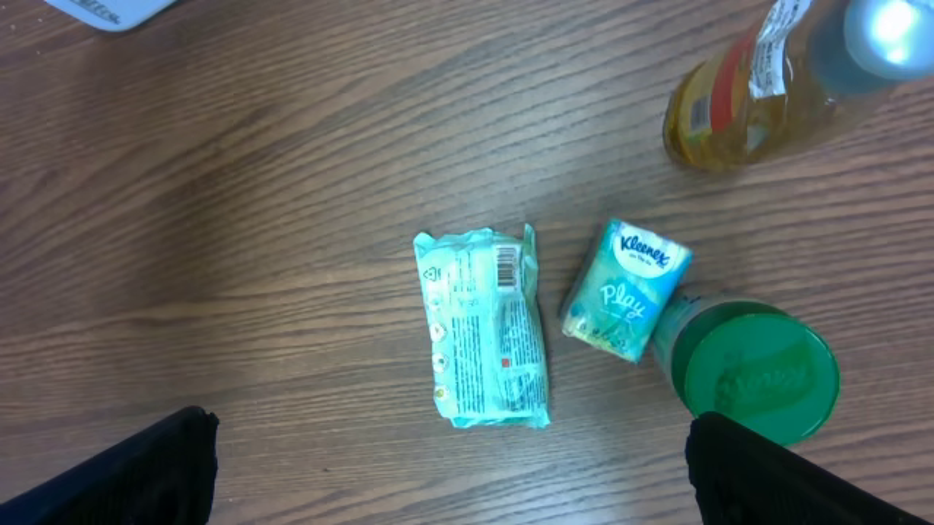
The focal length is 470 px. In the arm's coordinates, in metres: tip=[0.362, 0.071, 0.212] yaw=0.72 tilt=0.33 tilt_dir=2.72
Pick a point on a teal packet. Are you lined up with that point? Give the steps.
Teal packet: pixel (477, 264)
Going straight down, the gripper lands at: (509, 277)
Error right in the image: about -0.020 m
Error up in the image: about 0.007 m
Image right, in the arm's axes = (cos(yaw), sin(yaw)) = (cos(0.72), sin(0.72)) = (0.752, 0.659)
Image up, in the arm's axes = (-sin(yaw), cos(yaw)) = (-0.659, 0.752)
Move = error right * image right + error up * image up = -0.020 * (0.752, 0.659) + 0.007 * (-0.659, 0.752) = (-0.020, -0.008) m
Goal = tip + move = (0.362, 0.071) + (-0.020, -0.008) = (0.342, 0.063) m
Distance to move = sqrt((-0.020)^2 + (-0.008)^2) = 0.022 m
Lined up (within 0.02 m)? 0.022 >= 0.02, so no
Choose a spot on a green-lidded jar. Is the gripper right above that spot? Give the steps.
Green-lidded jar: pixel (747, 362)
Going straight down, the gripper lands at: (509, 277)
Error right in the image: about 0.111 m
Error up in the image: about -0.025 m
Image right, in the arm's axes = (cos(yaw), sin(yaw)) = (cos(0.72), sin(0.72)) = (0.752, 0.659)
Image up, in the arm's axes = (-sin(yaw), cos(yaw)) = (-0.659, 0.752)
Move = error right * image right + error up * image up = 0.111 * (0.752, 0.659) + (-0.025) * (-0.659, 0.752) = (0.100, 0.054) m
Goal = tip + move = (0.362, 0.071) + (0.100, 0.054) = (0.462, 0.125) m
Distance to move = sqrt(0.100^2 + 0.054^2) = 0.114 m
Lined up (within 0.02 m)? 0.114 >= 0.02, so no
